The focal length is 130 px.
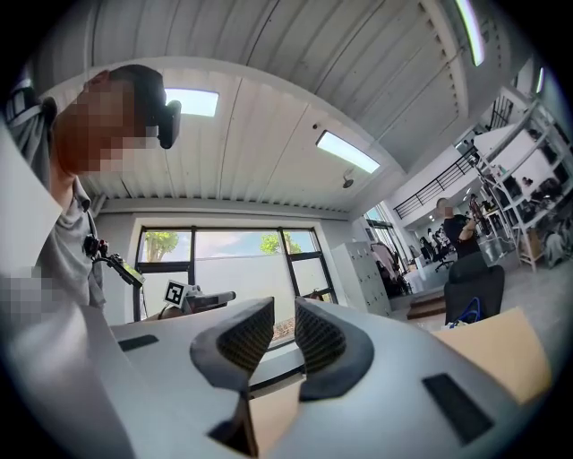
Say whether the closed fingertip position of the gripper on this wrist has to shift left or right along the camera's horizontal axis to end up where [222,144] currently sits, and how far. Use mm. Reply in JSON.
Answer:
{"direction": "left", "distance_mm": 738}

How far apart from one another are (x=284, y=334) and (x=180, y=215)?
2644 mm

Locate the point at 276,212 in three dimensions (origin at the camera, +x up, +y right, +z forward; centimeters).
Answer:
(36.0, -18.5, 259.4)

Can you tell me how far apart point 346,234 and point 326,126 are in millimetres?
2686

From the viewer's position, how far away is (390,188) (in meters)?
2.572

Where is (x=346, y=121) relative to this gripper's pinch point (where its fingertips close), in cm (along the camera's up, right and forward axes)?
(128.8, 69.2, 109.3)

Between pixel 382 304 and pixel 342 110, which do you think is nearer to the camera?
pixel 342 110

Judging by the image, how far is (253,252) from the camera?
2486 mm

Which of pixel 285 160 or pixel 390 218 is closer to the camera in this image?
pixel 285 160

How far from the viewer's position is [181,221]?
1.936 m

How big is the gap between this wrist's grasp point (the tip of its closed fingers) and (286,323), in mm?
2554

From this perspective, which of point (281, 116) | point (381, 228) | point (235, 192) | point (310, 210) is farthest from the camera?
point (381, 228)

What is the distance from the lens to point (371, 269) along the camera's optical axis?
2513 millimetres

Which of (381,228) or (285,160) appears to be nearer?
(285,160)

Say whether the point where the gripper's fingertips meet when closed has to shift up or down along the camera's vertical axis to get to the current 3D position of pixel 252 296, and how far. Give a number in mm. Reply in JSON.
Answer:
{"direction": "down", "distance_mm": 1031}

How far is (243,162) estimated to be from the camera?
1.666m

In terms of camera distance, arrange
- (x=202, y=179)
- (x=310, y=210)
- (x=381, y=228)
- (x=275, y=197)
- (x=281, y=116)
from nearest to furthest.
(x=281, y=116), (x=202, y=179), (x=275, y=197), (x=310, y=210), (x=381, y=228)

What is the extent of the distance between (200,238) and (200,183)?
941 mm

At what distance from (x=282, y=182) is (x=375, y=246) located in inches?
118.64

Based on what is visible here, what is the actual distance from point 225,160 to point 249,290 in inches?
78.53

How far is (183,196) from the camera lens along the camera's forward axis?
1.873 m

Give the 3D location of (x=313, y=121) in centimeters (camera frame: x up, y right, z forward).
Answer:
(130.4, 33.2, 133.2)

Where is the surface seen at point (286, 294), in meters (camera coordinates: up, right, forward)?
(-1.163, 0.005, 2.376)

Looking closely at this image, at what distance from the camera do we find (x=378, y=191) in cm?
283.7

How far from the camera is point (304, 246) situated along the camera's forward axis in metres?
3.076

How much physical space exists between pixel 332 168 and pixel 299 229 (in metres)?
1.575

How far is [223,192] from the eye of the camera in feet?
6.713
